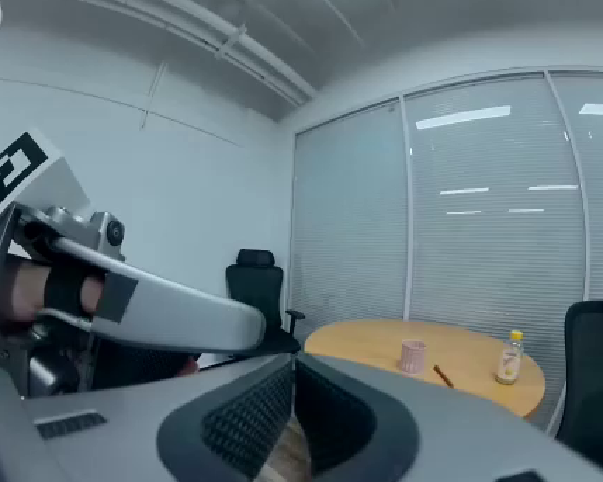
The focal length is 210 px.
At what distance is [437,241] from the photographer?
1.210 m

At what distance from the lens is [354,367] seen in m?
0.086

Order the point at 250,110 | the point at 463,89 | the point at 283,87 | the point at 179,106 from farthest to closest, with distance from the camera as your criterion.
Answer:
the point at 250,110, the point at 283,87, the point at 179,106, the point at 463,89

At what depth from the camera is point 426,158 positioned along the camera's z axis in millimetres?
1274

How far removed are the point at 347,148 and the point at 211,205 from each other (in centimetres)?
121.5

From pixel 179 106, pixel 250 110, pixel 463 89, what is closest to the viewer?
pixel 463 89

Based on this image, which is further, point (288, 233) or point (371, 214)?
point (288, 233)

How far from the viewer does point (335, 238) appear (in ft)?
5.484

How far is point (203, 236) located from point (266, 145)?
1.113m

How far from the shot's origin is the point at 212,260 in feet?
5.391

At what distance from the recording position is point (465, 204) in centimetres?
111.0

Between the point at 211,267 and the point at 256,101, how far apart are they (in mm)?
1699

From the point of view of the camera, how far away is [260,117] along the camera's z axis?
195.9 centimetres

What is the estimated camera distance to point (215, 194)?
5.421 feet

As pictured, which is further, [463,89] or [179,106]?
[179,106]

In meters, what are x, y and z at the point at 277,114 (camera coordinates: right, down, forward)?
(-0.252, -1.393, 2.121)

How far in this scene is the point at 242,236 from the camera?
6.031 ft

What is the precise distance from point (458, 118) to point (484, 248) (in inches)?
33.95

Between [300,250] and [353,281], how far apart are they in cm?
56.8

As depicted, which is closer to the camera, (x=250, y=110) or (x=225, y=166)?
(x=225, y=166)

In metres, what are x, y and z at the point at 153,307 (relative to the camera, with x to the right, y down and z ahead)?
(-0.062, 0.028, 0.076)

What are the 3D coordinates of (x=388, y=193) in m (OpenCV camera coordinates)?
(0.619, -0.341, 1.433)

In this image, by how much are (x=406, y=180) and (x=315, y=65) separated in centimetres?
164.6
